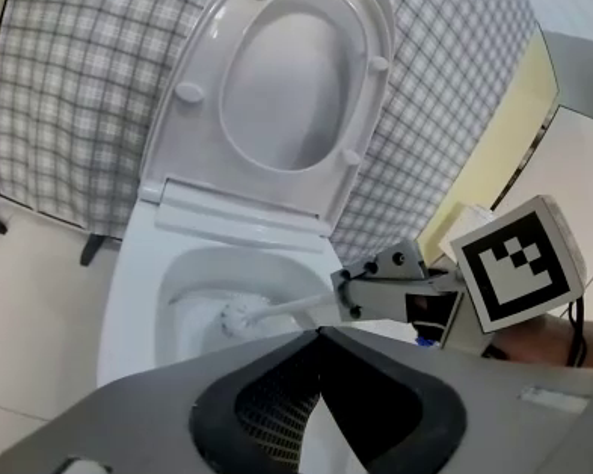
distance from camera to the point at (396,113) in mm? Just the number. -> 682
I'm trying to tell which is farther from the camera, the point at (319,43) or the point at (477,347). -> point at (319,43)
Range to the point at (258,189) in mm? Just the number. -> 395
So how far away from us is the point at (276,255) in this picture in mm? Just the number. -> 399
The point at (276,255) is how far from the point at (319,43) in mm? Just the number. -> 401
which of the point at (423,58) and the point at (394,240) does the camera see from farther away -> point at (394,240)
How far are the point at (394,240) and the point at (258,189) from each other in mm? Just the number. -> 984
